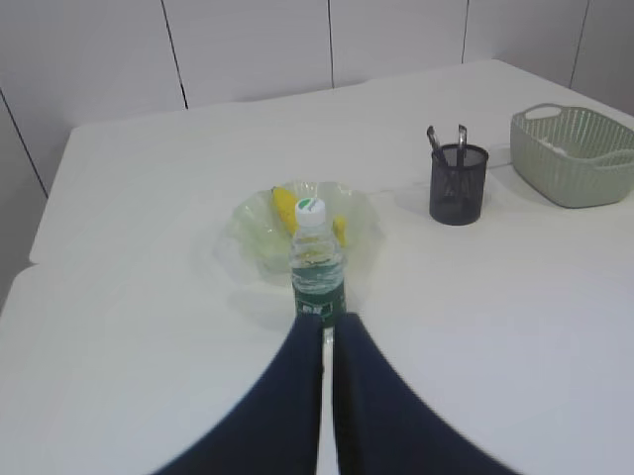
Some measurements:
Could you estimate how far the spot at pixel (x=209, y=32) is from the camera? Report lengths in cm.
about 120.3 cm
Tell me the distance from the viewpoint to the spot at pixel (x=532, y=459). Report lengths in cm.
about 44.1 cm
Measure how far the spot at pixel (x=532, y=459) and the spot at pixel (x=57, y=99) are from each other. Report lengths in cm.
about 122.6 cm
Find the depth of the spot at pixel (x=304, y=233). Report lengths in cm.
about 49.6 cm
